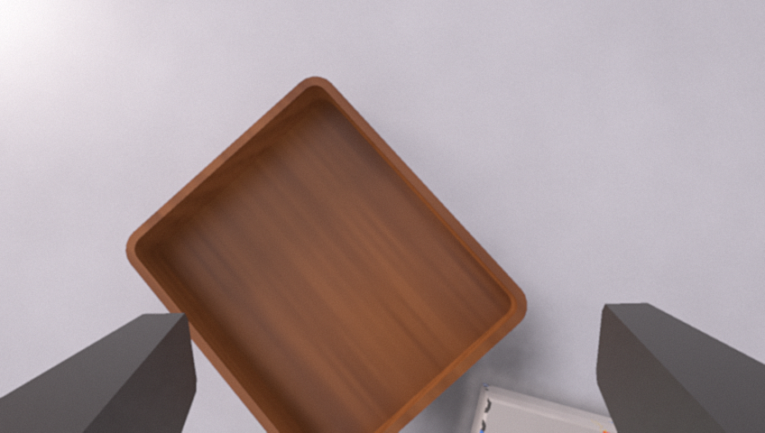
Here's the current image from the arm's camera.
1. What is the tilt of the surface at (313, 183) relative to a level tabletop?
0°.
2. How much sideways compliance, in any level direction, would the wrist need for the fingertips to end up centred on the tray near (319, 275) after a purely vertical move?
1.2in.
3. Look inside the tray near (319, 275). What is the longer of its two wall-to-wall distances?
3.5in.
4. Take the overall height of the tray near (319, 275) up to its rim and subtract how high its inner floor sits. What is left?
0.7in.
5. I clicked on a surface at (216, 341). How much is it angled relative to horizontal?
90°.
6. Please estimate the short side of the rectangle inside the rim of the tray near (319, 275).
3.0in.
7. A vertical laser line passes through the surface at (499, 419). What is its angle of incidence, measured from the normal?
0°.
